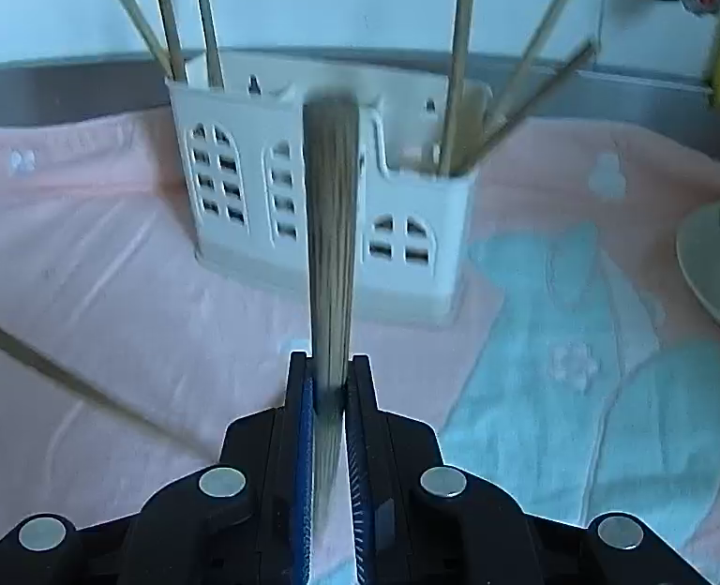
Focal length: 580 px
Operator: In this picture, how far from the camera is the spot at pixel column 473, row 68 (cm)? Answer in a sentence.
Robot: The spot at pixel column 473, row 68 appears at a camera distance of 42.9 centimetres.
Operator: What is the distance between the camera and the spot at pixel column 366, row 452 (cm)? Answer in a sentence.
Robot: Measured from the camera, the spot at pixel column 366, row 452 is 9.0 centimetres away.
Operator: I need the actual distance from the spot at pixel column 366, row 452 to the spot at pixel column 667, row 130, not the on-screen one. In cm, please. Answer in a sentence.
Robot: The distance of the spot at pixel column 366, row 452 from the spot at pixel column 667, row 130 is about 46.0 centimetres.
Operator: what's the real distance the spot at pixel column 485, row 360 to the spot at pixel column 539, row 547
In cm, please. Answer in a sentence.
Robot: The Euclidean distance from the spot at pixel column 485, row 360 to the spot at pixel column 539, row 547 measures 27.9 centimetres.
